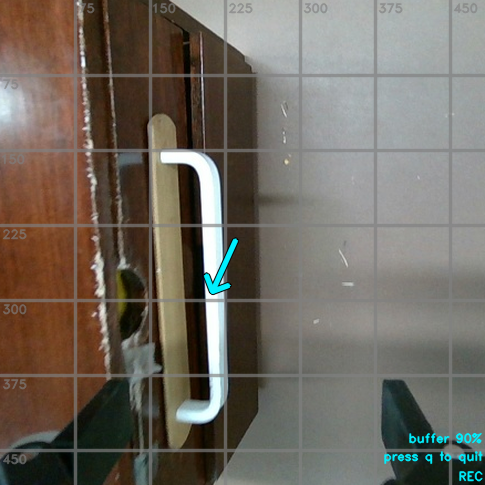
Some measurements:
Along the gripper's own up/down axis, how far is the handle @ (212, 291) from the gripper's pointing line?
0.019 metres up
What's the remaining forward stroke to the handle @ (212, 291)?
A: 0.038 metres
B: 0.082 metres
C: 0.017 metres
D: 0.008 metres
B
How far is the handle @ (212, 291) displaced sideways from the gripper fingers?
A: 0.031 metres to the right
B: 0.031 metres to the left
B
